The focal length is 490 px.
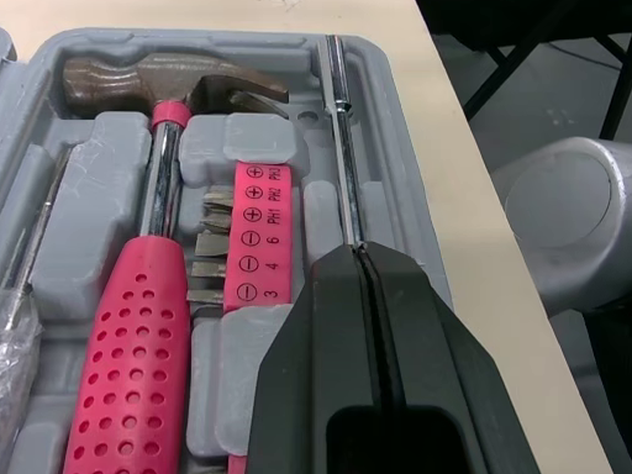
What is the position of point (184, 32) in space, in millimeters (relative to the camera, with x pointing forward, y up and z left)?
(170, 73, 47)

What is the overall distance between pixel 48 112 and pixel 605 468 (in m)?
0.181

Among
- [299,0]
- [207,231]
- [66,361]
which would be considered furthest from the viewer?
[299,0]

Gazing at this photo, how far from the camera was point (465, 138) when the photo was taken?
173mm

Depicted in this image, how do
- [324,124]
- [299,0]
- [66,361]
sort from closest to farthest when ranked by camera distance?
[66,361] < [324,124] < [299,0]

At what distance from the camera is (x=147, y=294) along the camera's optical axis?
0.368 ft

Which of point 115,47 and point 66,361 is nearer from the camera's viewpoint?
point 66,361

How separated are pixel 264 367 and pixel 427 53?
0.178 m

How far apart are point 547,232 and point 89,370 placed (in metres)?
0.227

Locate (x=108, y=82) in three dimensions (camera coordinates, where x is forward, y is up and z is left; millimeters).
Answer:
(157, 51, 69)

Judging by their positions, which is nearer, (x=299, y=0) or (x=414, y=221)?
(x=414, y=221)

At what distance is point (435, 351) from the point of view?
6.5 centimetres

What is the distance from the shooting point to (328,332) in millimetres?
67

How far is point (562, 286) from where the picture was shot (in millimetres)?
245

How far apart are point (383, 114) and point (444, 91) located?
0.048 m

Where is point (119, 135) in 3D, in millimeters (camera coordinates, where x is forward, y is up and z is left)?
(144, 31, 59)

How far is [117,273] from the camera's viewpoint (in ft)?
0.376

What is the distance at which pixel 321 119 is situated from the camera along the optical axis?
0.162 meters

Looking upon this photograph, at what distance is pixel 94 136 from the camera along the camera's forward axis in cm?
14.4

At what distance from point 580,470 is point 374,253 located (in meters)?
0.075

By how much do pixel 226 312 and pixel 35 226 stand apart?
0.058 meters

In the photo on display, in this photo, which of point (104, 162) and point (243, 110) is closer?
point (104, 162)

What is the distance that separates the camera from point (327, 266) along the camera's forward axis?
0.085 m
